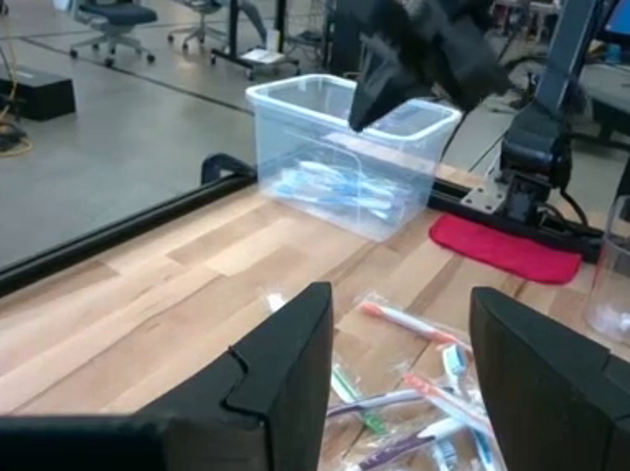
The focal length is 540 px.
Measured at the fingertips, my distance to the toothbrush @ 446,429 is 33.3 centimetres.
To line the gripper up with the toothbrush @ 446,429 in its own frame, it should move 5.9 centimetres to the right and 23.6 centimetres down.
